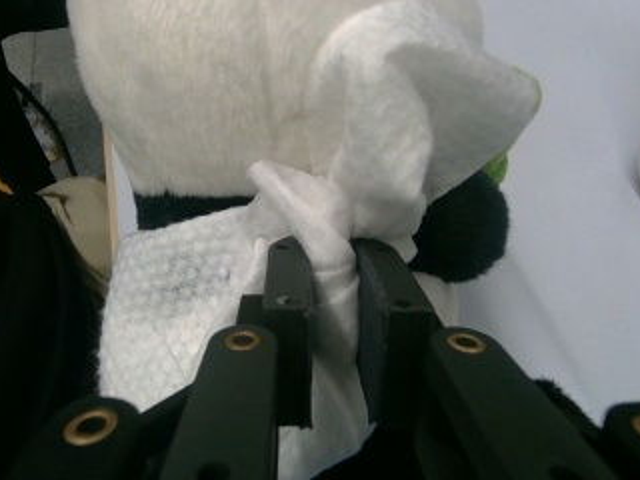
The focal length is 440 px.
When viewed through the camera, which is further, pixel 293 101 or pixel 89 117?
pixel 89 117

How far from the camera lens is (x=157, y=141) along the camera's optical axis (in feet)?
0.446

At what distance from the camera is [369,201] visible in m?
0.102

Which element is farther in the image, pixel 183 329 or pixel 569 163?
pixel 569 163

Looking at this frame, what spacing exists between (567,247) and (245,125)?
0.200 m

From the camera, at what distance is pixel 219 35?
0.119 m

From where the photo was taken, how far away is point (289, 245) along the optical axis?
4.18 inches

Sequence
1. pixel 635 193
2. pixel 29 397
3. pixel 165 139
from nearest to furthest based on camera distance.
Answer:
pixel 165 139 < pixel 635 193 < pixel 29 397

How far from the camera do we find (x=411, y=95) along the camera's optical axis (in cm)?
9.1

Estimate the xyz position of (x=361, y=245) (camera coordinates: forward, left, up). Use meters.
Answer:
(0.107, -0.010, -0.001)

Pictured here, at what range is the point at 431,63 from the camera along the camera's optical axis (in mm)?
89

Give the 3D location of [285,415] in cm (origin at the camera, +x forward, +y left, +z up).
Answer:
(7.8, 0.6, -3.2)

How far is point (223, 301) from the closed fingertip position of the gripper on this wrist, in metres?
0.027

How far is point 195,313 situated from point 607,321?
206 mm

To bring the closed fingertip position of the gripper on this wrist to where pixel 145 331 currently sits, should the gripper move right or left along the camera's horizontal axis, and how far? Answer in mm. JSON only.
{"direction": "left", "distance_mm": 49}

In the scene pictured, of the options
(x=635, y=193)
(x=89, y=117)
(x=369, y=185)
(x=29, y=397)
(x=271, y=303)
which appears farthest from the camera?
(x=89, y=117)

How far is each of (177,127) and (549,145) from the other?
236mm

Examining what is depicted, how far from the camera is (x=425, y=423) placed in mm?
74

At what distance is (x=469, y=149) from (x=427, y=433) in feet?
0.212

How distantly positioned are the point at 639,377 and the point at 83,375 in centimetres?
35.1

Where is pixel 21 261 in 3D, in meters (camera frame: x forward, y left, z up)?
(0.319, 0.233, -0.016)

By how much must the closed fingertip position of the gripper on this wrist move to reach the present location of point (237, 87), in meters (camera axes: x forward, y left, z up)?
(0.013, 0.024, 0.051)

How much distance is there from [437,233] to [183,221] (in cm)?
8.0

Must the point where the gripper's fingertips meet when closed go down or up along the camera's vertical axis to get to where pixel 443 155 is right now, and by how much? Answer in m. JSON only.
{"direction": "up", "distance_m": 0.027}

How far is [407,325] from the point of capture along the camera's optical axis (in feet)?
0.246

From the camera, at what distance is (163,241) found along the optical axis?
13.4 cm

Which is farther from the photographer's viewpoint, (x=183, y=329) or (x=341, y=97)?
(x=183, y=329)
